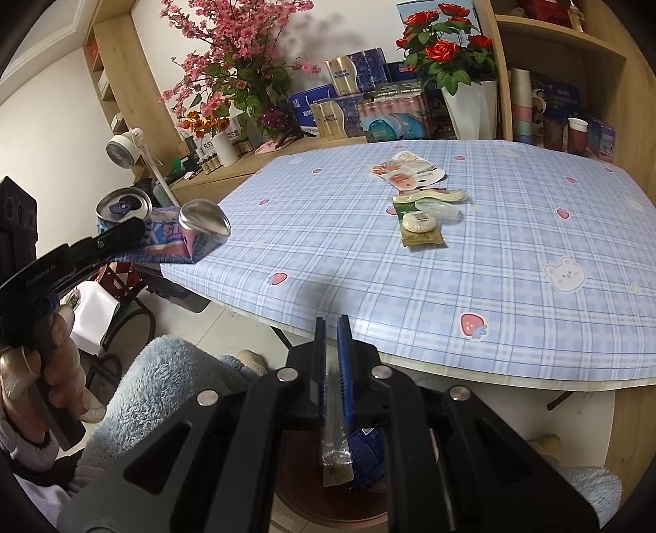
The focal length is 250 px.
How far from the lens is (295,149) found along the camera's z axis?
987 millimetres

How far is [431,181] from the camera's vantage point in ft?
1.389

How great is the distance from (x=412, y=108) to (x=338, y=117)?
36.4cm

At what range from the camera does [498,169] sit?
1.312 feet

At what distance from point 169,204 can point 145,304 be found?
742 mm

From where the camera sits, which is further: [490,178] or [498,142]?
[498,142]

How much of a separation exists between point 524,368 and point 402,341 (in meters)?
0.131

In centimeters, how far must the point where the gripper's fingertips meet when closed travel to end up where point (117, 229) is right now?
16.7

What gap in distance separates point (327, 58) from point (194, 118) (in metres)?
0.757

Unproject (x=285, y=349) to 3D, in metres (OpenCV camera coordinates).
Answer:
(-0.151, 0.303, 0.842)

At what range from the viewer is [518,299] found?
0.693 feet

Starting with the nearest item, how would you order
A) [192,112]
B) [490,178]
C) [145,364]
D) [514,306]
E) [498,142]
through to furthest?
[514,306] → [145,364] → [490,178] → [498,142] → [192,112]

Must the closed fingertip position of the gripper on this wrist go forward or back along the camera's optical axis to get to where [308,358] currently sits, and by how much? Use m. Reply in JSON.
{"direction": "back", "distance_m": 0.042}

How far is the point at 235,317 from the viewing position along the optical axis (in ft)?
3.404

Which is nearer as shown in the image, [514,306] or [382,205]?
[514,306]

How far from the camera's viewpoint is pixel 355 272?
1.038ft

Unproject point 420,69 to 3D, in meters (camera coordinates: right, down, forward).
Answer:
(0.242, -0.507, 0.485)

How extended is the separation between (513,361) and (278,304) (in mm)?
286

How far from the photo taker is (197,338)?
100.8 centimetres

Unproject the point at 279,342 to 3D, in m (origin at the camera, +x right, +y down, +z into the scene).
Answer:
(-0.179, 0.289, 0.873)

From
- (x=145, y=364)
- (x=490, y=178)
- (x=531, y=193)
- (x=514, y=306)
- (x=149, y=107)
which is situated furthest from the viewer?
(x=149, y=107)

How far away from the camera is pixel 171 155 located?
164.6 centimetres

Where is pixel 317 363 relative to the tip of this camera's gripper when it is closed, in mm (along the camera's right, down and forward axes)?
(-5, -1, -45)

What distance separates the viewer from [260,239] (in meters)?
0.451

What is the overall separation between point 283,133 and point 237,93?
12.54 inches

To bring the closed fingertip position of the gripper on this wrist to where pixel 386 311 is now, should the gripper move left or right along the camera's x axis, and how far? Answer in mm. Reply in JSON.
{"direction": "right", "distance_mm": 61}

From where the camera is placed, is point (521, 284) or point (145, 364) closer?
point (521, 284)
